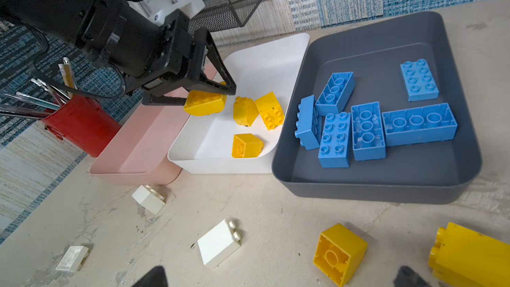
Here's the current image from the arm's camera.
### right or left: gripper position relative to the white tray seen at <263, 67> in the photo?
Right.

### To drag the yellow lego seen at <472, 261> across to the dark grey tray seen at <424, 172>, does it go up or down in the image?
Up.

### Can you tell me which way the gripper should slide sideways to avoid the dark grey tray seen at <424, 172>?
Left.

